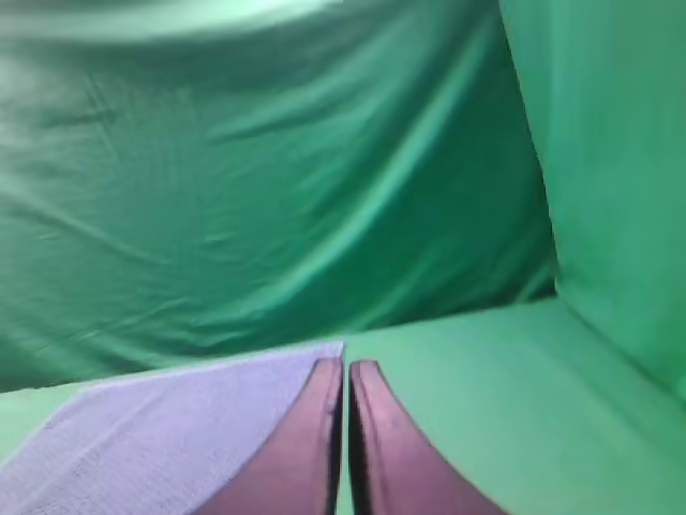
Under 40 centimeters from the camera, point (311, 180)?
no
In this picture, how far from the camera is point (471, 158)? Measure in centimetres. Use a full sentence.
In this image, the depth of point (471, 158) is roughly 68 centimeters.
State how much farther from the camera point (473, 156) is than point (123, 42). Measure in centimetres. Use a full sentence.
Relative to the camera, point (473, 156) is deeper than point (123, 42) by 12 centimeters.
